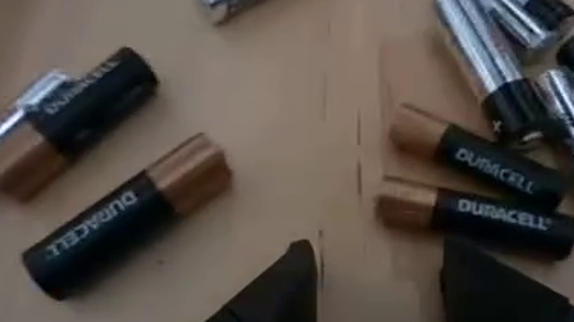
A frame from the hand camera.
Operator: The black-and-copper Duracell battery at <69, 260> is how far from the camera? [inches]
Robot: About 4.2 in.
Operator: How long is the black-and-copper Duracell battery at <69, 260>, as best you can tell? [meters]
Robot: Roughly 0.048 m.
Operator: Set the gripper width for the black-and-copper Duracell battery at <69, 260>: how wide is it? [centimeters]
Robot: It's about 1.3 cm across.
